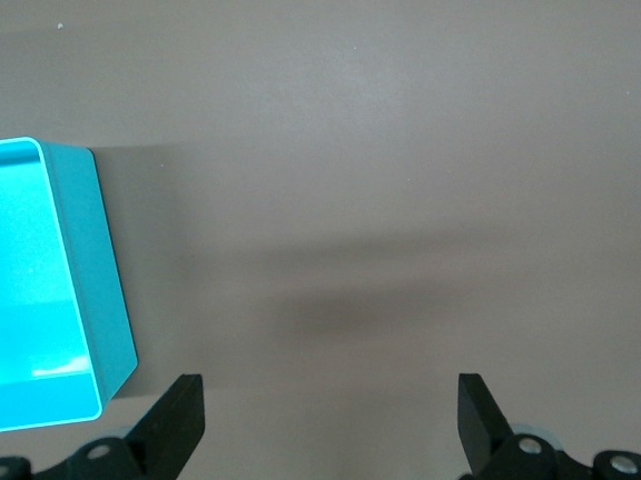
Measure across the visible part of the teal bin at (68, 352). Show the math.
Real size: about 32.0 cm
Opposite edges: (68, 147), (68, 421)
Apparent size = 421 - 147 = 274 px
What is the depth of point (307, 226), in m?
0.556
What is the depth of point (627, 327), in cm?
58.0
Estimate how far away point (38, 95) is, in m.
0.529
